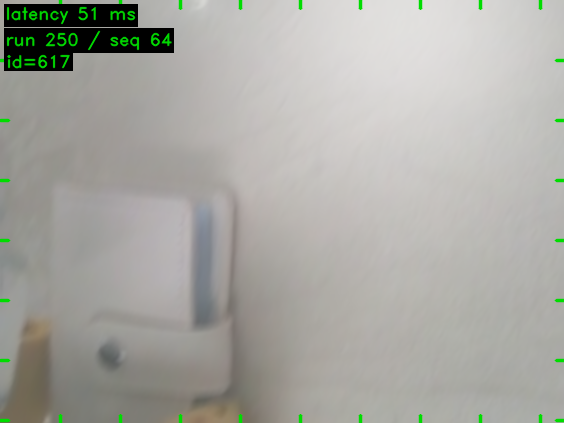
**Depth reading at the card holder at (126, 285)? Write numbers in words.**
Twenty-five centimetres

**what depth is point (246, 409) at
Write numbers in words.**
Twenty-five centimetres

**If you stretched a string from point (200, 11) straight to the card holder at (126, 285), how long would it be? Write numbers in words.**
Ten centimetres

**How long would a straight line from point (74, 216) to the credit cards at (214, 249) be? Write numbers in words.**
Six centimetres

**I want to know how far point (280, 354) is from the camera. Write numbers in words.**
Twenty-four centimetres

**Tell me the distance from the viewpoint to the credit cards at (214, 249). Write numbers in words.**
Twenty-four centimetres

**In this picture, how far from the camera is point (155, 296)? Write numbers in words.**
Twenty-four centimetres

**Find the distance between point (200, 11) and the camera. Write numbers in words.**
Twenty-five centimetres

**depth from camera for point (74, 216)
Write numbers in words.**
Twenty-six centimetres

